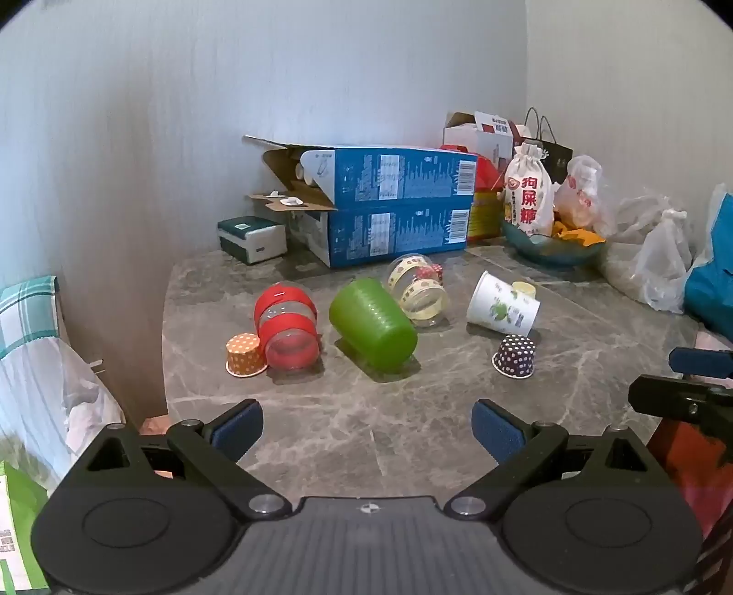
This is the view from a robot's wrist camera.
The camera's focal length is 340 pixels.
Is the green cup at pixel <367, 316> slimmer than 4 centimetres?
A) No B) Yes
A)
Seen from the wrist camera, is moving the white printed paper cup at pixel <497, 306> toward the green cup at pixel <367, 316> a move to the right or to the left?
A) left B) right
A)
